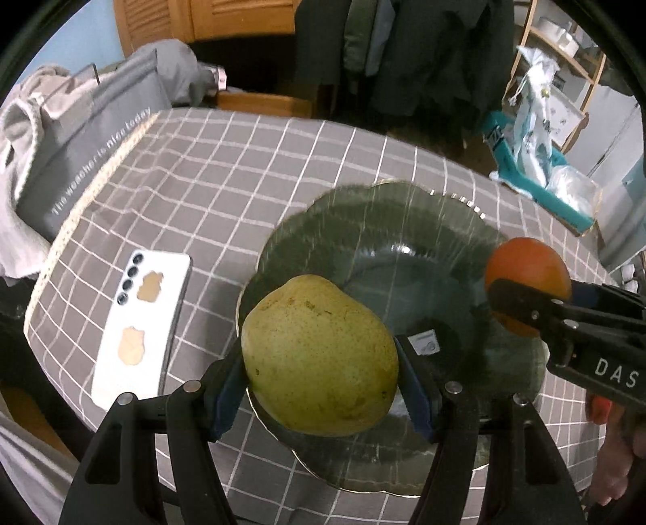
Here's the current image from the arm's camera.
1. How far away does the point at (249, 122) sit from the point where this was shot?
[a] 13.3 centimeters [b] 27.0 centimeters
b
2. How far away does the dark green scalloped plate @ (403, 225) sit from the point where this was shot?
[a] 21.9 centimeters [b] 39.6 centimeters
a
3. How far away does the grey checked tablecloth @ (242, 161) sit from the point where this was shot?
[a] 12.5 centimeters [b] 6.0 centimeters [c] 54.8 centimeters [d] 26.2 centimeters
d
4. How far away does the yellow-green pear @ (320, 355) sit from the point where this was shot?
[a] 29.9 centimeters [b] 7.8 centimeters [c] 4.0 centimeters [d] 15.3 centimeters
b
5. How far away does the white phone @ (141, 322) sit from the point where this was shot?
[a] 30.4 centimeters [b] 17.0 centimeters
b
